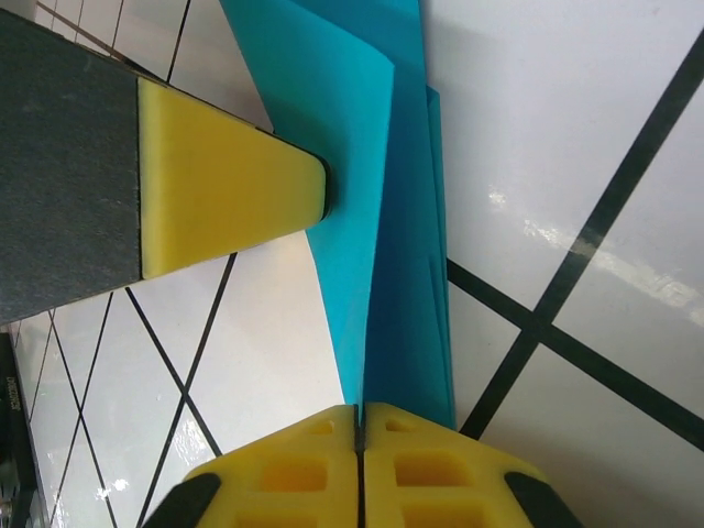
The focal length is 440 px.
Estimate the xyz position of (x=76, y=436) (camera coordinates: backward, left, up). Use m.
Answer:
(-0.267, 0.171, -0.104)

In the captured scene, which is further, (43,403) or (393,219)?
(43,403)

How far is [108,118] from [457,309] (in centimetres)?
7.5

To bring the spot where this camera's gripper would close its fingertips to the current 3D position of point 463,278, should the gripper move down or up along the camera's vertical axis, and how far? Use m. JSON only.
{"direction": "up", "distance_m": 0.032}

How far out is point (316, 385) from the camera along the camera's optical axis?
12.0 cm

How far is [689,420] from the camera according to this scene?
63mm

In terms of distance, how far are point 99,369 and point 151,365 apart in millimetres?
74

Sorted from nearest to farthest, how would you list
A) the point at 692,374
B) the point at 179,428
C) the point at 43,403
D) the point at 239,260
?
the point at 692,374 < the point at 239,260 < the point at 179,428 < the point at 43,403

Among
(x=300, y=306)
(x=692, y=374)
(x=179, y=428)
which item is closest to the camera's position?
(x=692, y=374)

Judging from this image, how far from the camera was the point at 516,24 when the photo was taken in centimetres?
8.6

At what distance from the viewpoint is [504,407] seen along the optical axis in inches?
3.26

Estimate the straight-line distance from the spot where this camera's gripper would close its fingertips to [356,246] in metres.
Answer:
0.041

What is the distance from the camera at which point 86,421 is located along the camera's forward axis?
25.5 centimetres

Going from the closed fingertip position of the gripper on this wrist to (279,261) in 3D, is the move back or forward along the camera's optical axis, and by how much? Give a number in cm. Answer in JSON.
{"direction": "forward", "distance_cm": 4.2}

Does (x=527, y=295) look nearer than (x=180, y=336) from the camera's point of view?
Yes

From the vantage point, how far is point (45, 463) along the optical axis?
0.315 m

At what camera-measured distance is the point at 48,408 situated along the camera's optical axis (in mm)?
318

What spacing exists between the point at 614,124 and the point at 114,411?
0.807 ft

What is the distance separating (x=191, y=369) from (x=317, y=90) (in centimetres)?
11.5

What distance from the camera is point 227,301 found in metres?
0.154

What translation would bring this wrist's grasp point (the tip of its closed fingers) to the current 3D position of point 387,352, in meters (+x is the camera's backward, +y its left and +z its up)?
(-0.001, -0.006, 0.016)

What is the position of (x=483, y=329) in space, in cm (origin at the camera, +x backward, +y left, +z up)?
(-8.7, -2.6, -1.2)

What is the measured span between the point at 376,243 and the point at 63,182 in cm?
6.2

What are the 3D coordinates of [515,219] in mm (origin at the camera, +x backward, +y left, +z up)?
(-84, -32, 9)

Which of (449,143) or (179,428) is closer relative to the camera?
(449,143)

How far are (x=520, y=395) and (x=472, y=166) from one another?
0.153 ft

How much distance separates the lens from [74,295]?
8.2 centimetres
